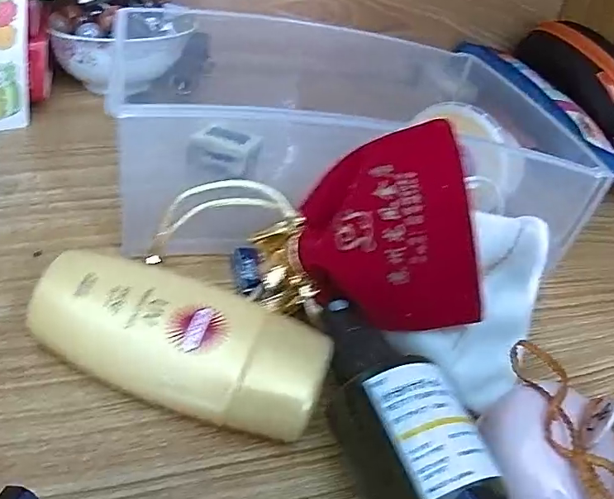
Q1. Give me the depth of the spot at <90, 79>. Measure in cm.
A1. 31.8 cm

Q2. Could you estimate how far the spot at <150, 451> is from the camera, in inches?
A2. 5.8 in

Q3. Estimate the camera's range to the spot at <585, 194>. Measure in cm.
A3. 25.7 cm

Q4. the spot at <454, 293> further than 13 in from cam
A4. Nope

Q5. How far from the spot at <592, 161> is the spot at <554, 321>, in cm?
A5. 9.6 cm

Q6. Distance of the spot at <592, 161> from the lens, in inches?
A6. 10.3 in

